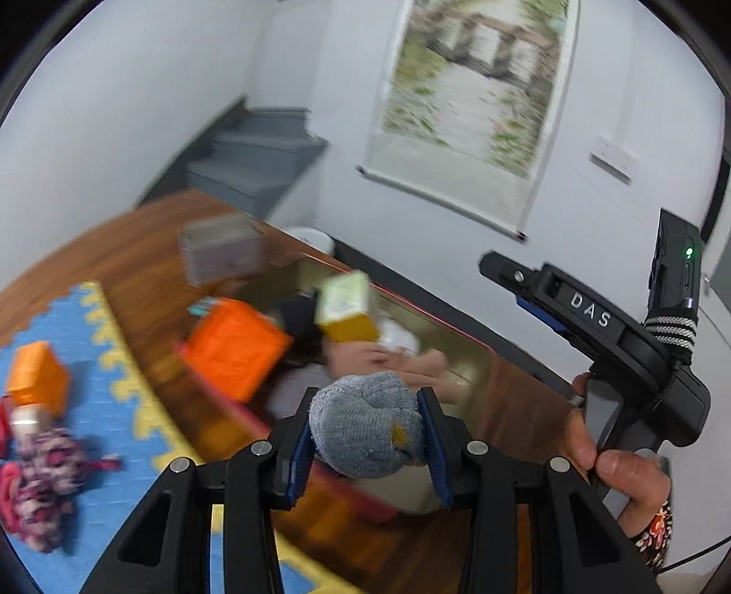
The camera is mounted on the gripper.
Q1. Let me know the depth of the point at (x=244, y=128). [centimeters]
A1. ~145.7 centimeters

Q2. Estimate how far from the lens the point at (x=581, y=248) is. [centimeters]
A2. ~82.6 centimeters

Q3. The point at (x=417, y=155) is how far from the point at (x=581, y=248)? [centimeters]
A3. ~79.1 centimeters

Q4. Which is closer: the point at (x=181, y=477), the point at (x=417, y=155)?
A4. The point at (x=181, y=477)

Q5. What depth does the camera see the point at (x=207, y=183) at? [centimeters]
A5. ~138.8 centimeters

